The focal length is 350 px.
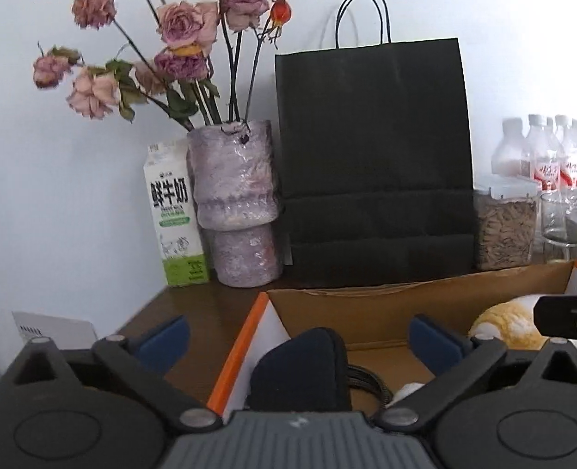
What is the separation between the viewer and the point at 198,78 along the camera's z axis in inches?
15.39

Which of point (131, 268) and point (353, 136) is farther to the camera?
point (131, 268)

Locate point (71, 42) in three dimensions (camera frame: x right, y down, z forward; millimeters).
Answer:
(-496, -431, 576)

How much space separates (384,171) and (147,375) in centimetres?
41.3

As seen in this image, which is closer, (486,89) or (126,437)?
(126,437)

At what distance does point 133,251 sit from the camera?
26.82 inches

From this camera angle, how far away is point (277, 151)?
1.634 feet

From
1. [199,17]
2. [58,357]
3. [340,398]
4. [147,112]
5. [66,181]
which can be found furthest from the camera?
[66,181]

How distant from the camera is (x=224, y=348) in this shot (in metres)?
0.37

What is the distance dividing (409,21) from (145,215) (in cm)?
60.3

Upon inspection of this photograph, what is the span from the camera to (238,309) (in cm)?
45.4

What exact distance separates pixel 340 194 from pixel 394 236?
93 millimetres

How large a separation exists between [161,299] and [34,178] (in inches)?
21.20

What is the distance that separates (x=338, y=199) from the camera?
0.46 meters

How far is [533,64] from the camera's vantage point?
431 mm

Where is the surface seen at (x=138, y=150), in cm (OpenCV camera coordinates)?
(-29.4, -16.4, 61.8)

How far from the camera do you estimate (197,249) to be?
542 mm

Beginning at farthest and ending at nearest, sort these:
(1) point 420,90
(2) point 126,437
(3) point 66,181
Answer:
(3) point 66,181, (1) point 420,90, (2) point 126,437

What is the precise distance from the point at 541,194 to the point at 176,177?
569mm

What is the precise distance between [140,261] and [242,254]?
0.30 meters

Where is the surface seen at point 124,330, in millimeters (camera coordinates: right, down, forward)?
(-224, 131, 422)

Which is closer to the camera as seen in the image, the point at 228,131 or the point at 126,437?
the point at 126,437

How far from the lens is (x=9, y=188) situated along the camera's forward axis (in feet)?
2.38
